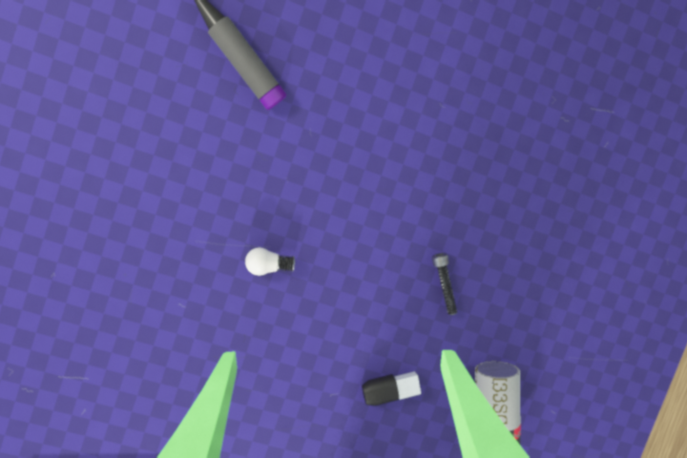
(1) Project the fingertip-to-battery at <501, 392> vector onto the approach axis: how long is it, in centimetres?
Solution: 20 cm
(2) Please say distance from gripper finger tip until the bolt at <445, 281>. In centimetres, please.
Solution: 29 cm
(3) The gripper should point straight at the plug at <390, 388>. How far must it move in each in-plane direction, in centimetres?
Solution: 4 cm to the right; 21 cm down
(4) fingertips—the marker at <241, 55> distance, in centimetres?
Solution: 28 cm
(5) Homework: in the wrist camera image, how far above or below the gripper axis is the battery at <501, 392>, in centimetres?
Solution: 21 cm down
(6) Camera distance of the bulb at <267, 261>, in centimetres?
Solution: 37 cm
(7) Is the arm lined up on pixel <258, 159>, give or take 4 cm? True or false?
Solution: False
